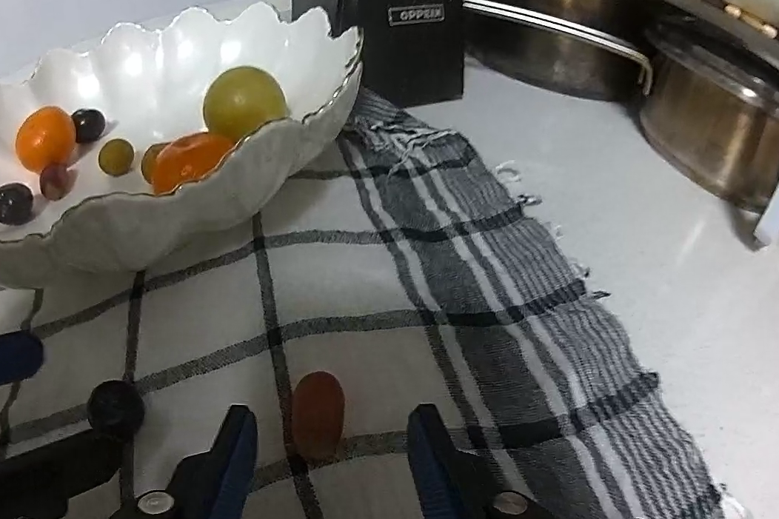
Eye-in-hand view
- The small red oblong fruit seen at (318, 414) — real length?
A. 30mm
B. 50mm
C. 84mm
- A
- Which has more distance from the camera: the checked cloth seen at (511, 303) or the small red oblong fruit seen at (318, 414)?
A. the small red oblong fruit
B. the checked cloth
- B
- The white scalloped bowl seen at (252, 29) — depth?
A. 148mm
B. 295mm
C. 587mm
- B
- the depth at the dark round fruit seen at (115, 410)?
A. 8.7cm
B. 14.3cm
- B
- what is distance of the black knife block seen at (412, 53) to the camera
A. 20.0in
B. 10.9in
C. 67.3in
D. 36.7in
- B
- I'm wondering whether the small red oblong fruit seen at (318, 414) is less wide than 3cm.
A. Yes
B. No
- A
